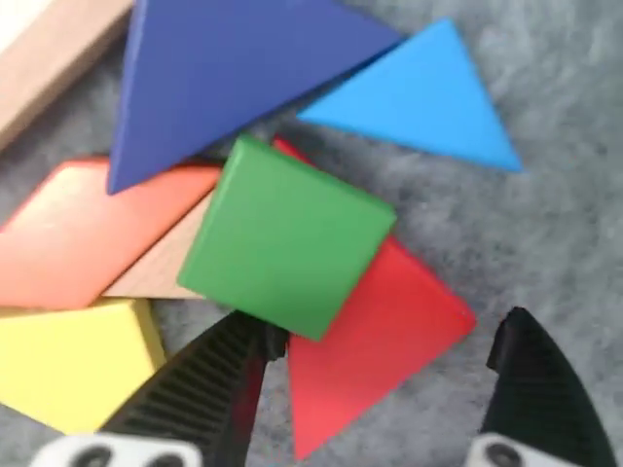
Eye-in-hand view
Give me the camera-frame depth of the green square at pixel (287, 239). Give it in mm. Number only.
90

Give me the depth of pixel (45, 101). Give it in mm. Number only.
94

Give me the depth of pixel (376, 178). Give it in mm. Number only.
105

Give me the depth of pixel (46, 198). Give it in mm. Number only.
98

